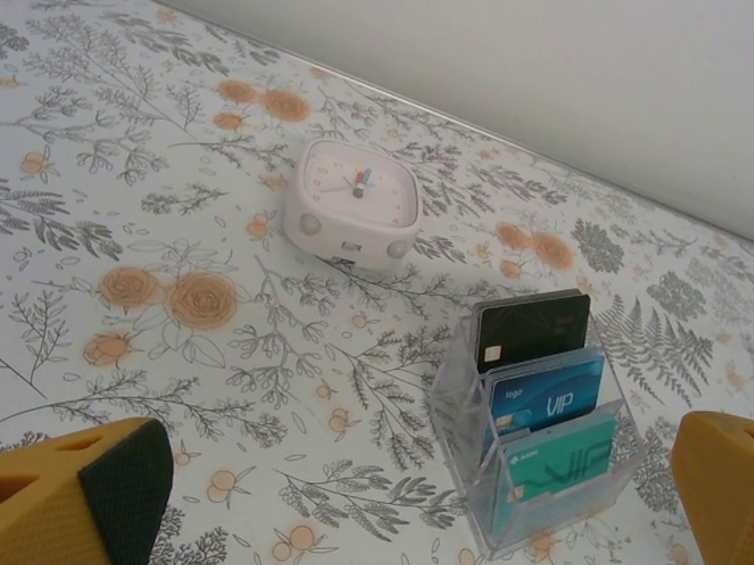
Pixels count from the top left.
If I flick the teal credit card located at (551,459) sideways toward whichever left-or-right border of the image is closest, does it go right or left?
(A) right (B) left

(A) right

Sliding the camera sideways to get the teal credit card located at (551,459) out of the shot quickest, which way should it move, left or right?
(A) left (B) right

(A) left

